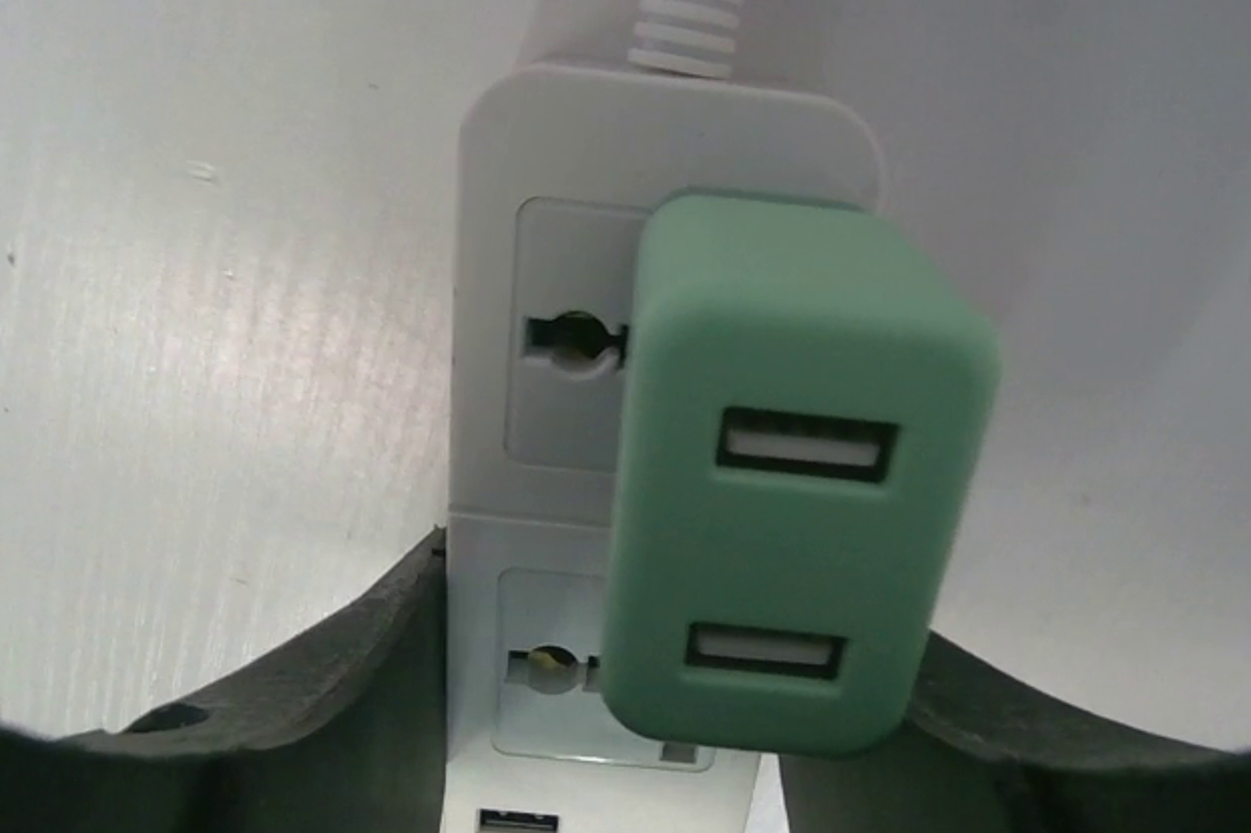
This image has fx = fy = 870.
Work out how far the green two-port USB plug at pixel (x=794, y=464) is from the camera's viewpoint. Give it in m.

0.071 meters

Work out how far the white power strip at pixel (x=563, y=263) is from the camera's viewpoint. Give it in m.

0.092 meters

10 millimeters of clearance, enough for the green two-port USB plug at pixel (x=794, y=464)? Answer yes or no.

No

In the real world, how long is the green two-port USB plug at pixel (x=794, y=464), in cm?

5.2 centimeters

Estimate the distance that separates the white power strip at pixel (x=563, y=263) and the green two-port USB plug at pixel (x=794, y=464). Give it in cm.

3.6 centimeters

